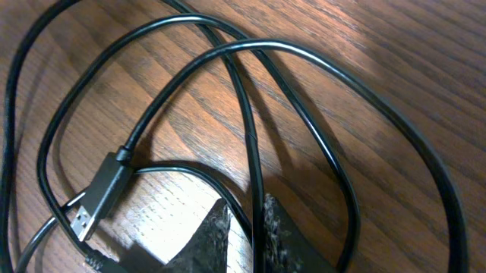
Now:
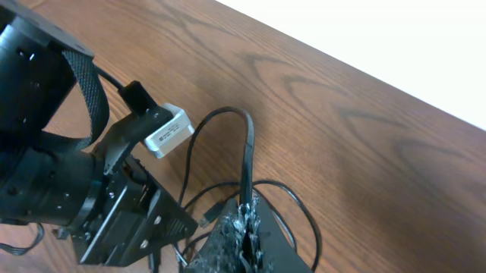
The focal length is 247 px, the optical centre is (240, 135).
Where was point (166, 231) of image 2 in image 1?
moved
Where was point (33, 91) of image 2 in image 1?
moved
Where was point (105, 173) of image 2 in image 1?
moved
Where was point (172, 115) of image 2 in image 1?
moved
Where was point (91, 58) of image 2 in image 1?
moved
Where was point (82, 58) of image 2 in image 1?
moved
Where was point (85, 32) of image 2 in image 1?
out of view
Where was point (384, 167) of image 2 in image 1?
out of view
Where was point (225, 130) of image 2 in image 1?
out of view
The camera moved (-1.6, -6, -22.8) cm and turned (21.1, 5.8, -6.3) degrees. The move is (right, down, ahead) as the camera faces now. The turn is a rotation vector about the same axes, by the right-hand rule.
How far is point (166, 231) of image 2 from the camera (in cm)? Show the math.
In image 1: it moved, so can't triangulate
Depth ~ 21.2 cm
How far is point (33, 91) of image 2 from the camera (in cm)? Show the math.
In image 1: it moved, so can't triangulate
Depth ~ 13.4 cm
